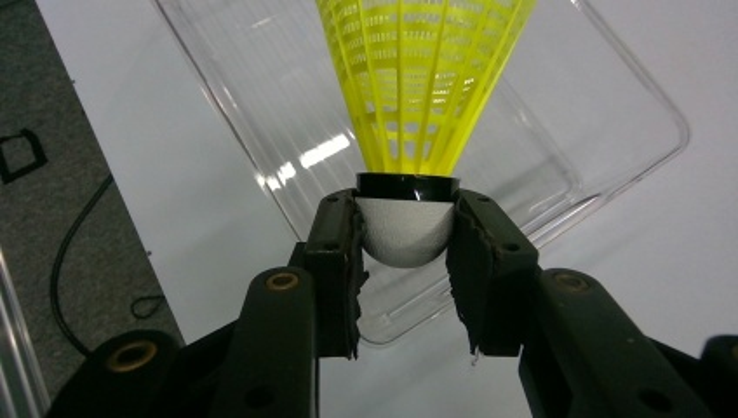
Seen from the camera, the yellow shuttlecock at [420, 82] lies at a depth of 3 inches.
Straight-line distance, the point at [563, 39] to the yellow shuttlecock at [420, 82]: 8 inches.
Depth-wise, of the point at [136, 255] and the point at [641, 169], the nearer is the point at [641, 169].
